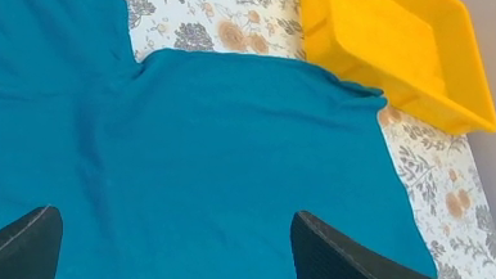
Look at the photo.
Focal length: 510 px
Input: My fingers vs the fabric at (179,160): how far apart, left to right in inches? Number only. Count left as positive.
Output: -0.1
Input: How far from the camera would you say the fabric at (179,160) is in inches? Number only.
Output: 18.0
